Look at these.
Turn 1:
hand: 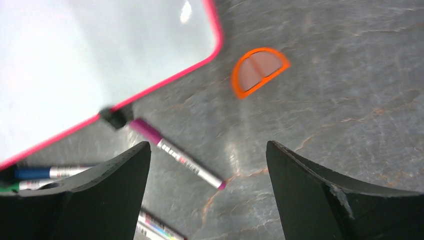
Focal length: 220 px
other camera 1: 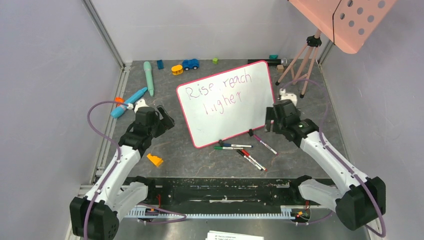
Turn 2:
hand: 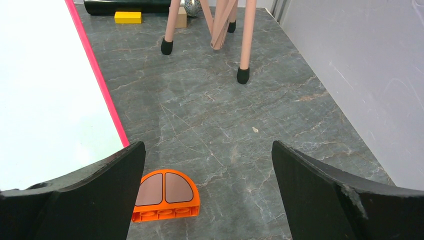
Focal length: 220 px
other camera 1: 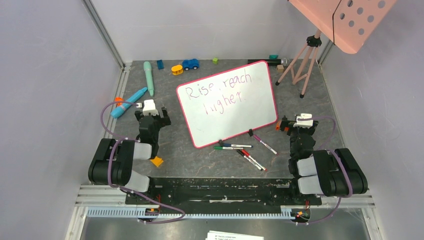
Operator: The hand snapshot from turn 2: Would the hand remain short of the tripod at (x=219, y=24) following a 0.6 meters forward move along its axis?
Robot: no
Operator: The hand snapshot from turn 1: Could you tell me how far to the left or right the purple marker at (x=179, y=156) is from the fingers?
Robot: left 0.039 meters
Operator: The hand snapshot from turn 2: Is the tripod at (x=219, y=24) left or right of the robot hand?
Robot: right
